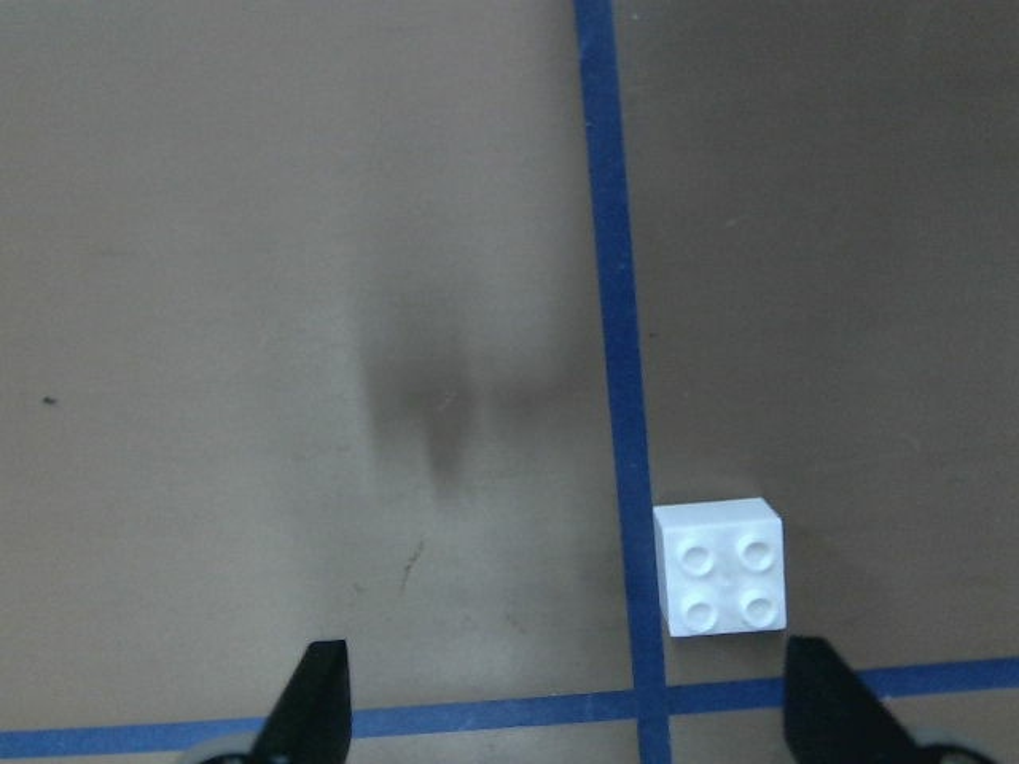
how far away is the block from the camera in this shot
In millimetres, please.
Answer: 201 mm
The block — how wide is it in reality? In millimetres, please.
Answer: 34 mm
